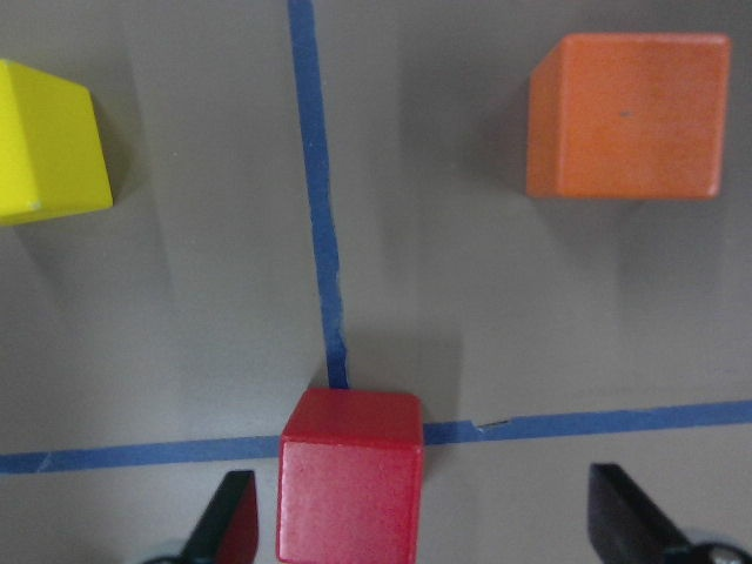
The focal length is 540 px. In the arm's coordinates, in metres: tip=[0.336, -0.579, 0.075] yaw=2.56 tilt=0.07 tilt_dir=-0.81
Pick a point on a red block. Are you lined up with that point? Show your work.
Red block: at (350, 449)
Going straight down, the gripper lands at: (419, 450)
Offset right in the image ~ -0.024 m
Offset up in the image ~ 0.001 m
Image right, in the arm's axes = (cos(yaw), sin(yaw)) = (cos(2.56), sin(2.56)) = (-0.836, 0.549)
Image up, in the arm's axes = (-sin(yaw), cos(yaw)) = (-0.549, -0.836)
Move = offset right * image right + offset up * image up = -0.024 * (-0.836, 0.549) + 0.001 * (-0.549, -0.836) = (0.020, -0.014) m
Goal = tip + move = (0.336, -0.579) + (0.020, -0.014) = (0.356, -0.593) m
Length of the move = sqrt(0.020**2 + (-0.014)**2) = 0.024 m
Lined up (within 0.02 m)? 0.024 >= 0.02, so no
